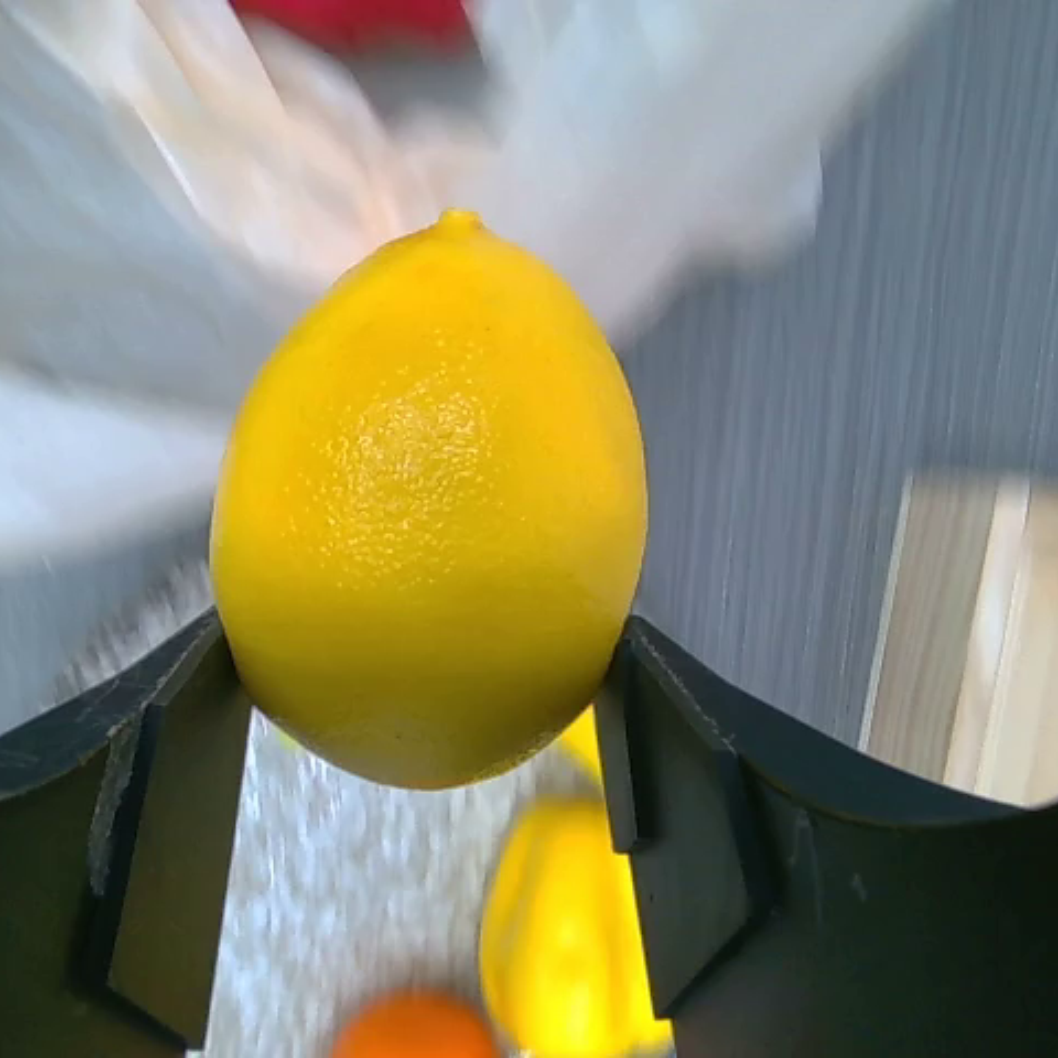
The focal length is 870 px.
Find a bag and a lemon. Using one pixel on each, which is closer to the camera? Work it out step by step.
Bag: pixel (67, 210), depth ~ 29.6 cm
Lemon: pixel (430, 516), depth ~ 10.7 cm
Depths: 10.7 < 29.6
Closer: lemon
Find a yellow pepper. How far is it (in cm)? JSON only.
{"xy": [563, 946], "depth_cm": 30.1}
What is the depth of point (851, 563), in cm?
39.0
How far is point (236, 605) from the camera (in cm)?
11.7
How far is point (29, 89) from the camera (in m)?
0.29
